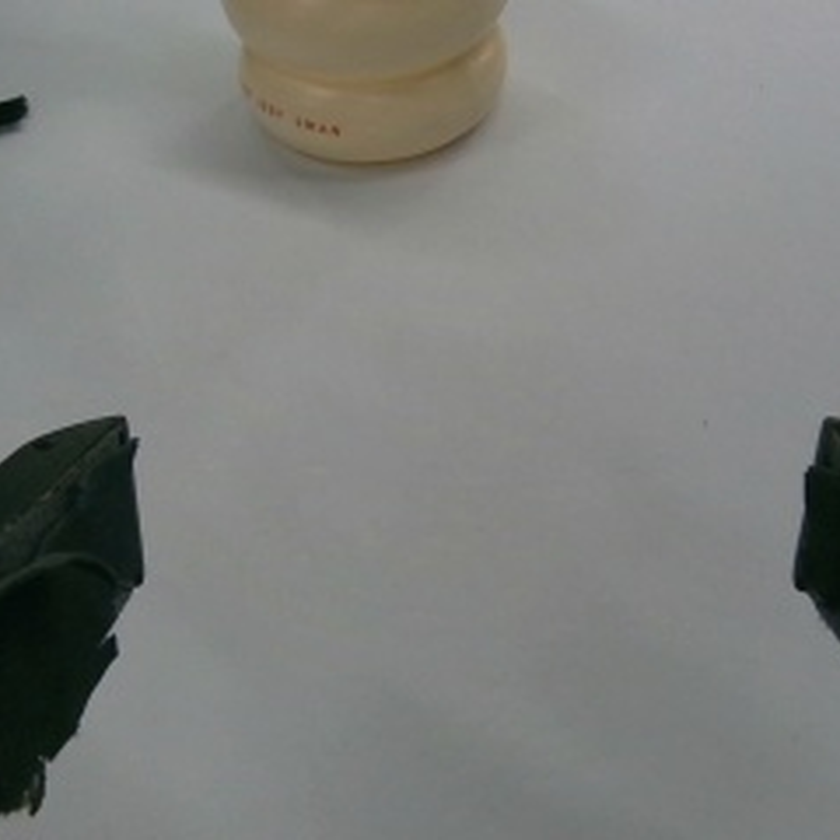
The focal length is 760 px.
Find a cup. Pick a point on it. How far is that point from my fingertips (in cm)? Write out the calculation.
Where the fingertips would meet: pixel (453, 478), depth ≈ 11.2 cm
Cup: pixel (369, 78), depth ≈ 24.9 cm
Forward = object depth - fingertip depth = 24.9 - 11.2 = 13.7 cm
Right of the fingertips ≈ -1.7 cm
Down from the fingertips ≈ -12.1 cm
Straight-line distance = √(forward² + right² + down²) = √(13.7² + (-1.7)² + (-12.1)²) = 18.4 cm
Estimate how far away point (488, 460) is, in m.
0.205
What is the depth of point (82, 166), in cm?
29.5
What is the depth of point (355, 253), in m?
0.256
